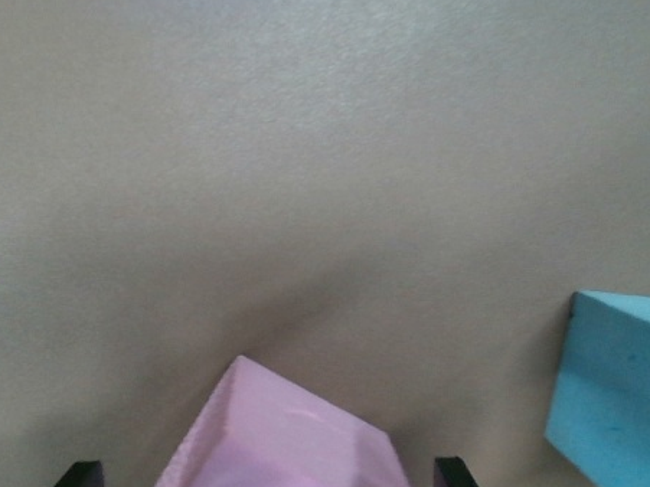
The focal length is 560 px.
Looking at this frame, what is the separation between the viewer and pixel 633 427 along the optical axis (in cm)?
16.3

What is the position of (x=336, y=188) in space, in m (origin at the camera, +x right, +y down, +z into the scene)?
(0.004, -0.018, 0.186)

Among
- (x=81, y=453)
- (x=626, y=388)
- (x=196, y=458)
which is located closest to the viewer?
(x=196, y=458)

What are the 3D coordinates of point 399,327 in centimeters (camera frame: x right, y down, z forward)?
(2.6, 3.0, 19.6)

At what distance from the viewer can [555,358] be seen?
205mm

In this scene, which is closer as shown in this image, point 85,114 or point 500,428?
point 85,114

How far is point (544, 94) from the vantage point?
0.19 meters

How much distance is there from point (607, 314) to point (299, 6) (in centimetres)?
14.0

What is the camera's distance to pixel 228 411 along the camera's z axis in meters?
0.14

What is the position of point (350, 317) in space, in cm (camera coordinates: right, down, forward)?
(0.9, 2.6, 19.4)

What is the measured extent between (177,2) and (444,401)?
162 mm

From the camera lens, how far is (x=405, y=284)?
0.637 ft

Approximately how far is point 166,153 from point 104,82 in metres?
0.03

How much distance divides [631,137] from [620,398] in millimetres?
88

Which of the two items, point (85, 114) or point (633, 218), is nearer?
point (85, 114)

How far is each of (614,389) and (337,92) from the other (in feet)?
0.42

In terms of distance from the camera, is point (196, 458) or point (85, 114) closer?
point (196, 458)

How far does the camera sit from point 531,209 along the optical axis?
195mm

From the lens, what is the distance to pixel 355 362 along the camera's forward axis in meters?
0.20

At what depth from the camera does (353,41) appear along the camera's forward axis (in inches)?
7.06

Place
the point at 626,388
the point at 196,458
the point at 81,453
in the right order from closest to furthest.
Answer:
the point at 196,458, the point at 626,388, the point at 81,453

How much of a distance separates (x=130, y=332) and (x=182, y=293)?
0.073ft

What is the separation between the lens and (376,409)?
0.20 metres
